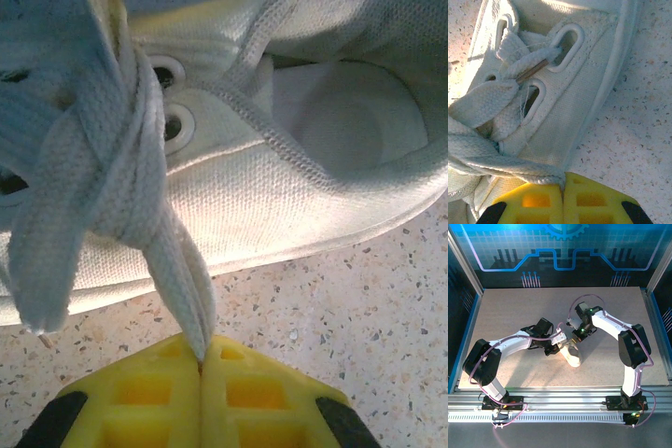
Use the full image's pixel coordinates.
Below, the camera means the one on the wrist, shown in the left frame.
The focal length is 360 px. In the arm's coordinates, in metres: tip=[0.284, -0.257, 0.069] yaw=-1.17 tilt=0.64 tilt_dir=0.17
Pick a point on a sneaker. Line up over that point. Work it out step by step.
Sneaker: pixel (289, 196)
Going straight down, the gripper lands at: (178, 326)
Error right in the image ≈ 0.017 m
Error up in the image ≈ 0.038 m
Image right, in the arm's axes = (cos(yaw), sin(yaw)) = (cos(-1.17), sin(-1.17)) = (0.390, -0.921)
Image up, in the arm's axes = (-sin(yaw), cos(yaw)) = (0.921, 0.390)
Move = error right * image right + error up * image up = 0.017 * (0.390, -0.921) + 0.038 * (0.921, 0.390) = (0.042, -0.001) m
Goal = tip + move = (0.284, -0.257) + (0.042, -0.001) = (0.326, -0.258) m
Distance to move = sqrt(0.042^2 + (-0.001)^2) = 0.042 m
Lined up before the move (within 0.02 m)? 0.042 >= 0.02, so no
